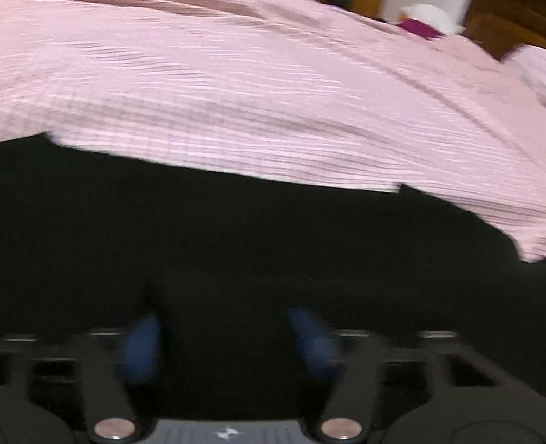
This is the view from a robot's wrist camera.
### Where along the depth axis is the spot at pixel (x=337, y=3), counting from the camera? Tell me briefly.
Looks like 2.440 m.

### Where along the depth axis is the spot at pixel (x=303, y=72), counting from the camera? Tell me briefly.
Looks like 0.472 m.

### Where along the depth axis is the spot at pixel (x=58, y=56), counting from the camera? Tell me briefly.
Looks like 0.333 m.

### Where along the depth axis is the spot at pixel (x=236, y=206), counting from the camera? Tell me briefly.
Looks like 0.218 m.

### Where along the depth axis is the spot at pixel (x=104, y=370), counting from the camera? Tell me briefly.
Looks like 0.075 m.

